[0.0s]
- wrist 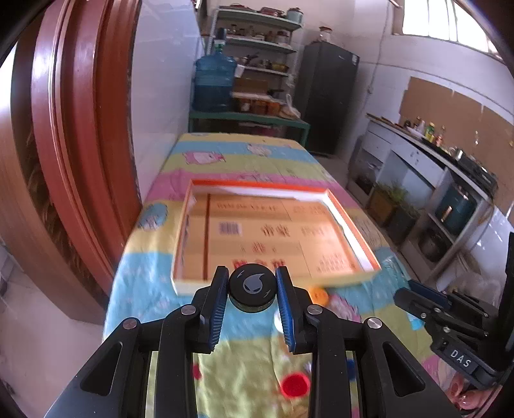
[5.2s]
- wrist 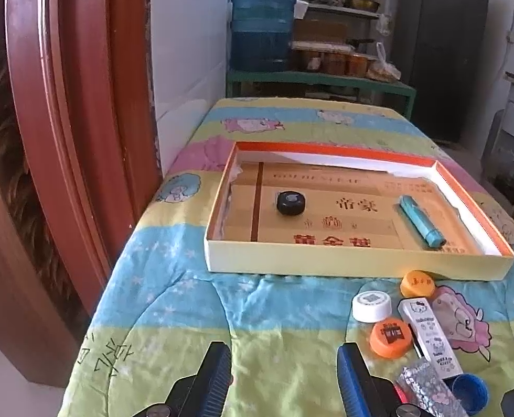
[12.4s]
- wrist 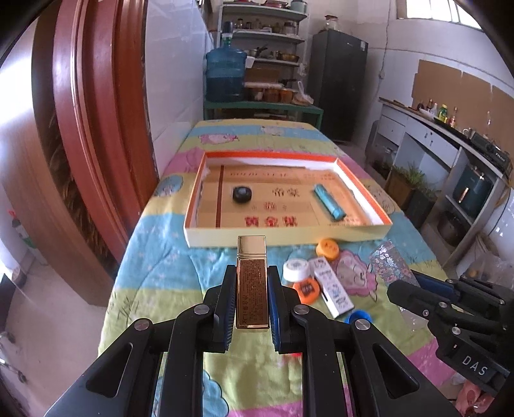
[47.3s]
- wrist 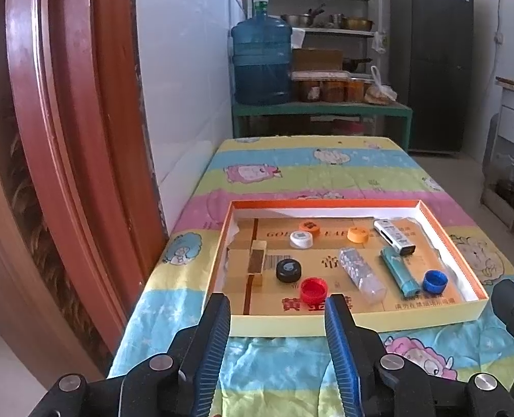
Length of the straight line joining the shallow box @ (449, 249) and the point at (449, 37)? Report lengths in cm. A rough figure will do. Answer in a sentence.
Measured in 3D, the distance from the shallow box @ (449, 249) to the point at (449, 37) is 229 cm.
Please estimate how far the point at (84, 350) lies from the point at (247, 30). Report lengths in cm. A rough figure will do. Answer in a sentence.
The vector from the point at (84, 350) to the point at (247, 30) has a length of 127 cm.
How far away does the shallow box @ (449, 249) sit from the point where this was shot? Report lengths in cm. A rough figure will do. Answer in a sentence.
The range from the camera to the shallow box @ (449, 249) is 36 cm.
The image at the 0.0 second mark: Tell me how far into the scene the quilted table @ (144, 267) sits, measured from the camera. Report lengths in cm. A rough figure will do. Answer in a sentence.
Along the camera's viewing axis, the quilted table @ (144, 267) is 24 cm out.
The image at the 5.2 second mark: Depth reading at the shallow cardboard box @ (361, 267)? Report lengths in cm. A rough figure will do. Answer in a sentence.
In camera coordinates, the shallow cardboard box @ (361, 267) has a depth of 26 cm.
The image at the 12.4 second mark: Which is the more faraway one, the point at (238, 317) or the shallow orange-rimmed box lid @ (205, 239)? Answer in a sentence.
Comparing the shallow orange-rimmed box lid @ (205, 239) and the point at (238, 317), the more distant object is the shallow orange-rimmed box lid @ (205, 239).
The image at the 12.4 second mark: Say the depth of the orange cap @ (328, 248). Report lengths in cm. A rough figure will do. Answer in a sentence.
The orange cap @ (328, 248) sits 24 cm from the camera.
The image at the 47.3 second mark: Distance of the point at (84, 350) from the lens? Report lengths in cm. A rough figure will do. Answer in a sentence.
The point at (84, 350) sits 51 cm from the camera.
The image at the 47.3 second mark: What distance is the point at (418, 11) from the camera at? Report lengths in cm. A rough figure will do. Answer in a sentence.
The camera is separated from the point at (418, 11) by 172 cm.
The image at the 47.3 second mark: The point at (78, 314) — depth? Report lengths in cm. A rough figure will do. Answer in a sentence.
The distance from the camera to the point at (78, 314) comes out to 48 cm.
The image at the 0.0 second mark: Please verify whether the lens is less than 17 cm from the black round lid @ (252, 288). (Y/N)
Y
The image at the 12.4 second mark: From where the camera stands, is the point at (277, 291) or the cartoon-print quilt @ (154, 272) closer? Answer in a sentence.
The point at (277, 291) and the cartoon-print quilt @ (154, 272) differ in depth, and the closer of them is the point at (277, 291).
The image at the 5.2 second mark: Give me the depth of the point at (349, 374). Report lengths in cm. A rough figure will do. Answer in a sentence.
The distance from the camera to the point at (349, 374) comes out to 9 cm.
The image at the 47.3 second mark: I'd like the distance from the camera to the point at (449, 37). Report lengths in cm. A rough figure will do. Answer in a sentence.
In camera coordinates, the point at (449, 37) has a depth of 179 cm.
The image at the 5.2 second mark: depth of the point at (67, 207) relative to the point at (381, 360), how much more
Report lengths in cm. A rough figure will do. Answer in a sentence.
Seen from the camera, the point at (67, 207) lies further off than the point at (381, 360) by about 15 cm.
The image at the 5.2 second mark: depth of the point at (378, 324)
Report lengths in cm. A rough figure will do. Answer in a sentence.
The distance from the camera to the point at (378, 324) comes out to 21 cm.
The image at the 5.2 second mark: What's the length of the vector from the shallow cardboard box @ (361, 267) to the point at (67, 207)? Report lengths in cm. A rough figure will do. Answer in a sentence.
The estimated distance from the point at (67, 207) to the shallow cardboard box @ (361, 267) is 34 cm.
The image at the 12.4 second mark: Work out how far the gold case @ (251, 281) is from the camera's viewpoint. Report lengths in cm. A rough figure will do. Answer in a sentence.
The range from the camera to the gold case @ (251, 281) is 11 cm.
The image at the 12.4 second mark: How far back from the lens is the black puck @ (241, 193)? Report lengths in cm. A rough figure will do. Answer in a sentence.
In camera coordinates, the black puck @ (241, 193) has a depth of 30 cm.
